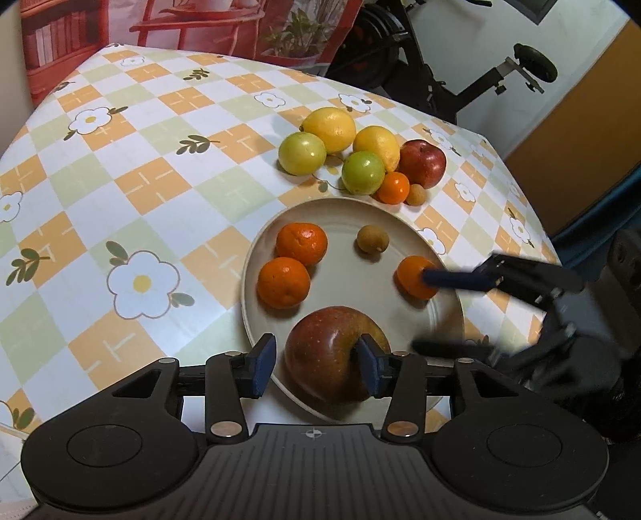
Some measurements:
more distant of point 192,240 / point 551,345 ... point 192,240
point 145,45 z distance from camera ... 52 centimeters
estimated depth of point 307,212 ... 25 centimeters
